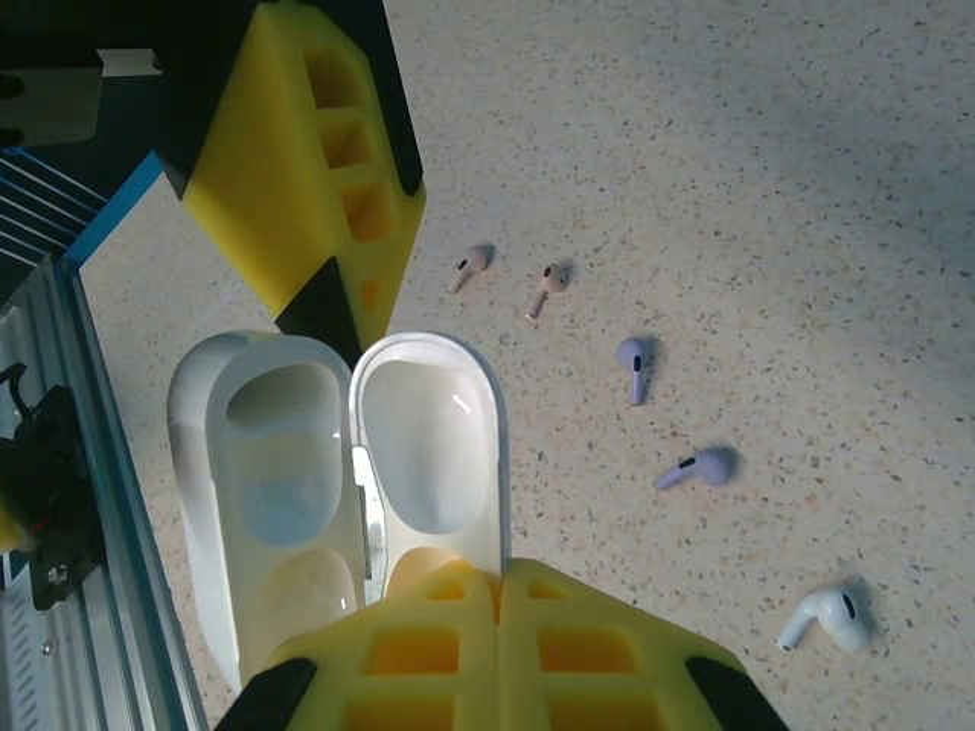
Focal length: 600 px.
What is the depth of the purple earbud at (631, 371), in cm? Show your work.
True size: about 3.2 cm
Endpoints: (631, 338), (631, 404)
Size in the image = 404 - 338 = 66 px
Distance from the camera = focal length * true size / size in the image = 600 * 3.2 / 66 = 29.1 cm
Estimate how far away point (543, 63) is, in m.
0.399
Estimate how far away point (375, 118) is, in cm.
10.9
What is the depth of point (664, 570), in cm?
25.9
